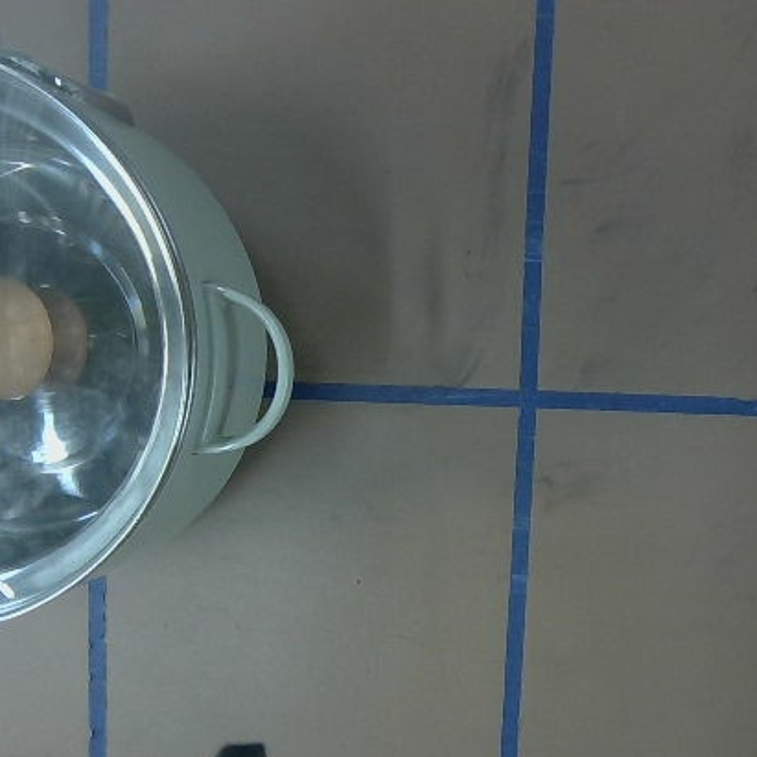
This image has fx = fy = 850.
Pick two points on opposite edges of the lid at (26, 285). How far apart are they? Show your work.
Actual span ≈ 21.7 cm
Edge pixels: (26, 76), (26, 606)
Span in the image = 606 - 76 = 530 px
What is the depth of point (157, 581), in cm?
49.1
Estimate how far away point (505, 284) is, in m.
0.470
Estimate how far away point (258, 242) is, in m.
0.469
